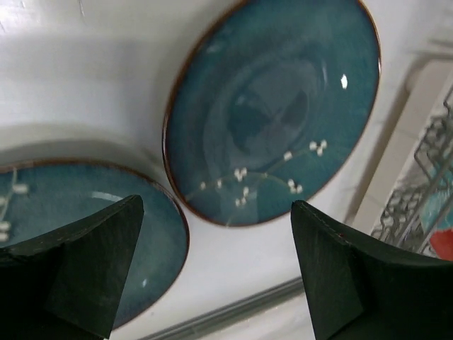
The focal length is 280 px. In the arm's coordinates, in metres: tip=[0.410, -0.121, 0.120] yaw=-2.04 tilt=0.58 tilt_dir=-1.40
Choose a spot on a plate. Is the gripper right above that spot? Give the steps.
Plate: at (271, 103)
Spot straight below the gripper: (174, 151)
Error right in the image: about 0.094 m
Error up in the image: about 0.018 m
Image right, in the arm's axes = (cos(yaw), sin(yaw)) = (cos(-2.04), sin(-2.04)) = (-0.452, -0.892)
Image up, in the arm's axes = (-sin(yaw), cos(yaw)) = (0.892, -0.452)
Move = error right * image right + error up * image up = 0.094 * (-0.452, -0.892) + 0.018 * (0.892, -0.452) = (-0.026, -0.092) m
Target = tip + move = (0.410, -0.121) + (-0.026, -0.092) = (0.384, -0.213) m
Length of the move = sqrt((-0.026)^2 + (-0.092)^2) = 0.096 m
Lined up (within 0.02 m)? 0.096 >= 0.02, so no
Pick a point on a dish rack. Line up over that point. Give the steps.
Dish rack: at (400, 229)
Spot straight below the gripper: (174, 151)
Error right in the image: about 0.333 m
Error up in the image: about -0.202 m
Image right, in the arm's axes = (cos(yaw), sin(yaw)) = (cos(-2.04), sin(-2.04)) = (-0.452, -0.892)
Image up, in the arm's axes = (-sin(yaw), cos(yaw)) = (0.892, -0.452)
Move = error right * image right + error up * image up = 0.333 * (-0.452, -0.892) + (-0.202) * (0.892, -0.452) = (-0.331, -0.206) m
Target = tip + move = (0.410, -0.121) + (-0.331, -0.206) = (0.079, -0.327) m
Length of the move = sqrt((-0.331)^2 + (-0.206)^2) = 0.390 m
Lined up before moving (within 0.02 m)? 0.390 >= 0.02, so no
